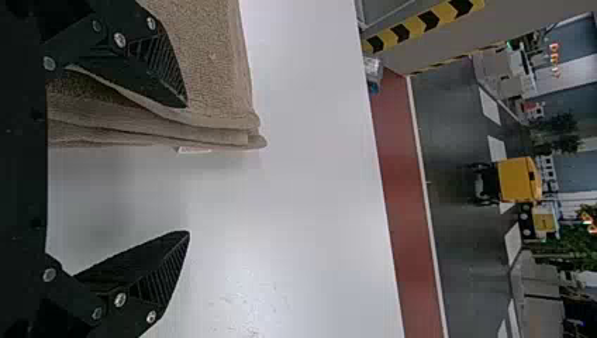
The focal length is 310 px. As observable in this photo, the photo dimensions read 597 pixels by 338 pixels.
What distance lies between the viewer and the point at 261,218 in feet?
0.883

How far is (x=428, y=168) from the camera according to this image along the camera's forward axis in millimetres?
3055

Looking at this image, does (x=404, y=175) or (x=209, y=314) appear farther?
(x=404, y=175)

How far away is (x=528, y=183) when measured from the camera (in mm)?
3805

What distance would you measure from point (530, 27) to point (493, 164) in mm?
2467

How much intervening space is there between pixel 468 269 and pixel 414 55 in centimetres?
267.2

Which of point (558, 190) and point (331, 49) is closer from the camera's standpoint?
point (331, 49)

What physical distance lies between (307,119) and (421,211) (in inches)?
105.33

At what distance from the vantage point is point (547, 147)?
12.397 m

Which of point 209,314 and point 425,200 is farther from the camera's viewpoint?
point 425,200

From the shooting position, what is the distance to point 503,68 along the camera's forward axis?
5.812 meters

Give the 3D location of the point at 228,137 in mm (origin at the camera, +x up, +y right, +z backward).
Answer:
(24, -58, -238)

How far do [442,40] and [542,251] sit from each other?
23.165ft

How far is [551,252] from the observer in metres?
6.791

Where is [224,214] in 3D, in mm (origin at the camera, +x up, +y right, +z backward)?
(-37, -62, -241)

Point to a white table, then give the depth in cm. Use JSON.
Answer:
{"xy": [316, 211], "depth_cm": 32.6}

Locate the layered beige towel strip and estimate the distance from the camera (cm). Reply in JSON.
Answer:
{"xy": [210, 64], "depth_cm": 23.7}

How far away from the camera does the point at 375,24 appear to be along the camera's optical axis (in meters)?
2.134

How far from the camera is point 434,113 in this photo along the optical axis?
3.491 metres
